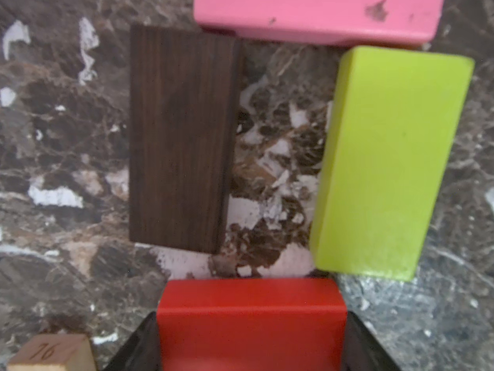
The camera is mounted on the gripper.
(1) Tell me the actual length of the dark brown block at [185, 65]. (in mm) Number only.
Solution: 58
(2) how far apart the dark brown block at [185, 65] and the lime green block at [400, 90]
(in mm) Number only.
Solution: 56
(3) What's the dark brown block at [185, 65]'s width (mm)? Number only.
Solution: 29
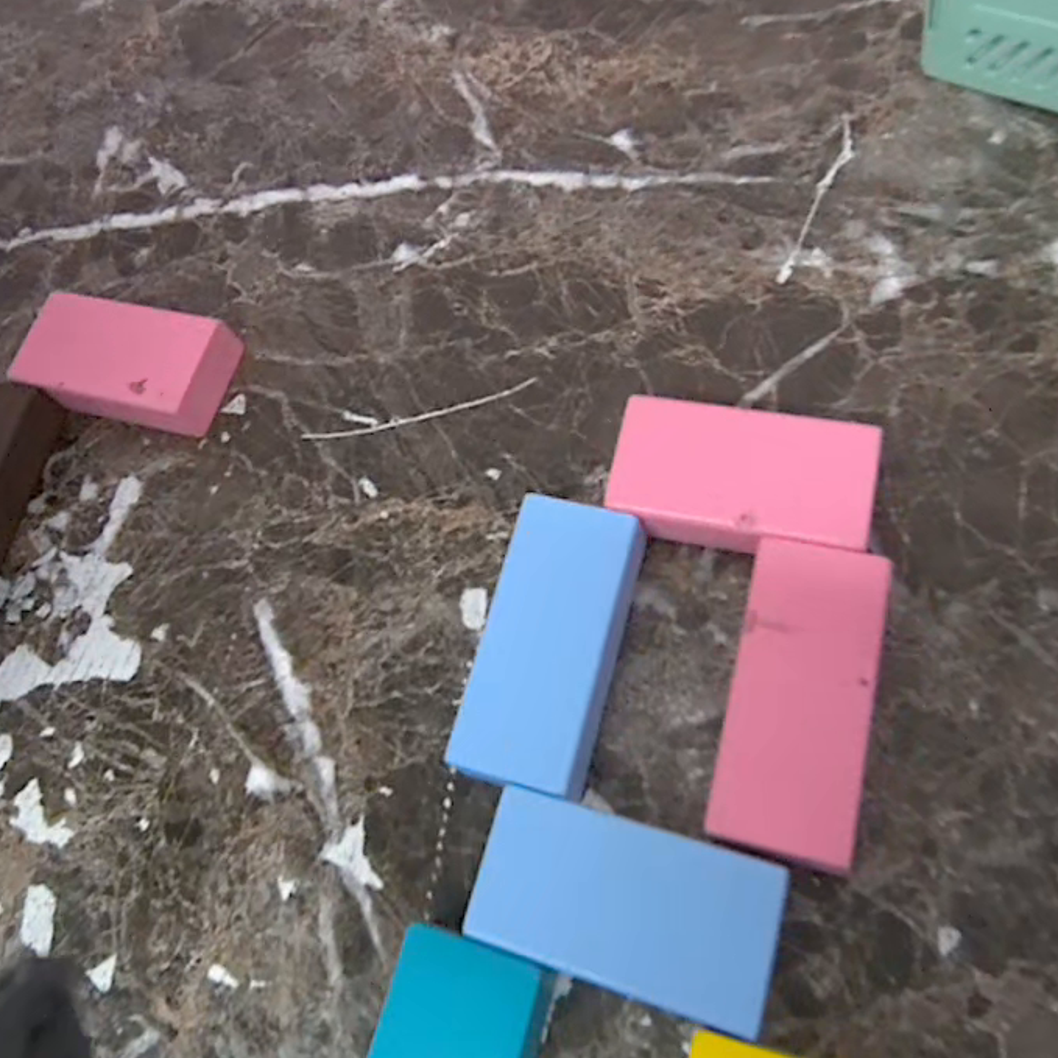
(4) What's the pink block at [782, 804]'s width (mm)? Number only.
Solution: 29
